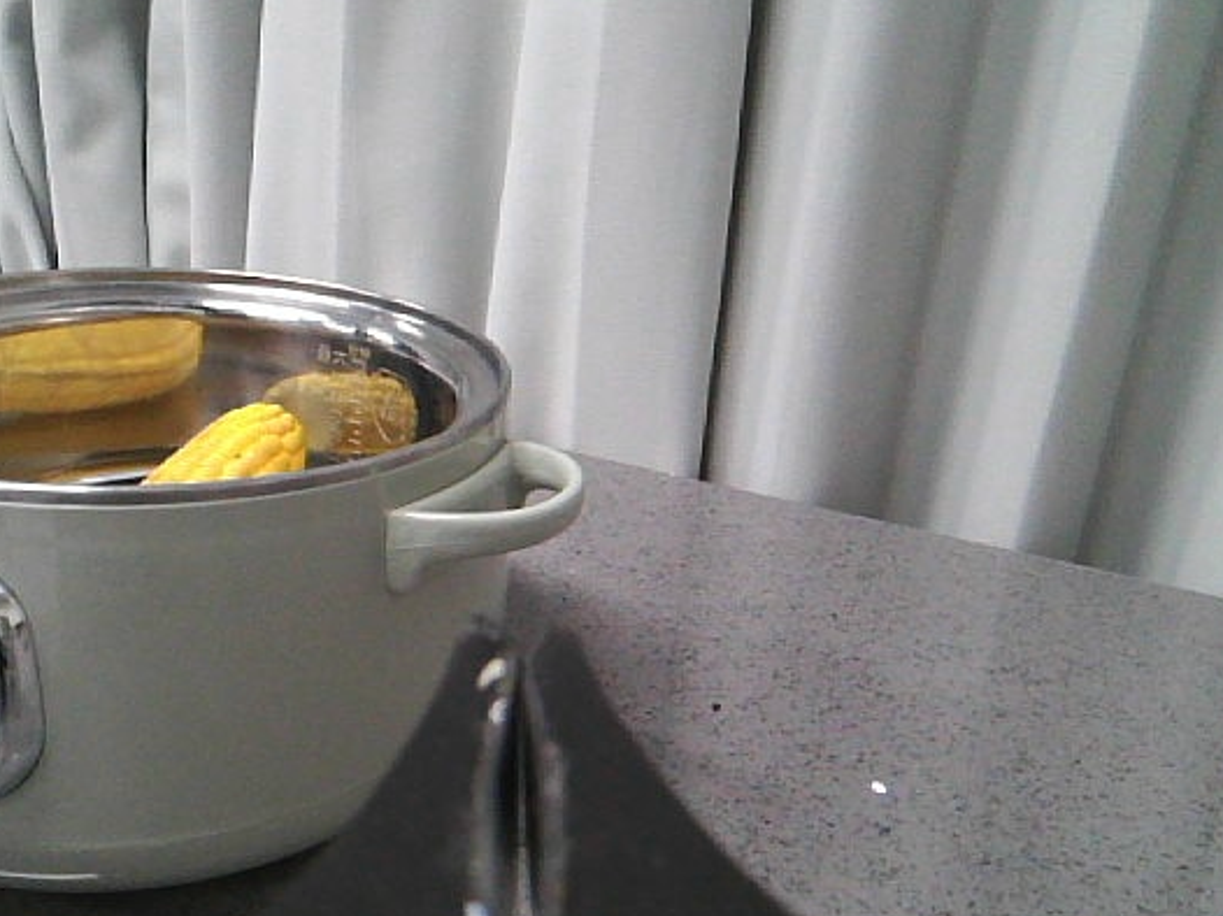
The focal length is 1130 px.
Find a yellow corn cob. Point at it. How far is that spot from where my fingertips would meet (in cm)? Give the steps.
Where the fingertips would meet: pixel (522, 710), depth ≈ 11.7 cm
Yellow corn cob: pixel (84, 366), depth ≈ 46.9 cm
Forward = object depth - fingertip depth = 46.9 - 11.7 = 35.2 cm
Right of the fingertips ≈ -17.8 cm
Down from the fingertips ≈ -4.6 cm
Distance = √(forward² + right² + down²) = √(35.2² + (-17.8)² + (-4.6)²) = 39.7 cm
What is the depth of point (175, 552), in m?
0.284
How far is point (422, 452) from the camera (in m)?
0.321
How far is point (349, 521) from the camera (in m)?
0.304
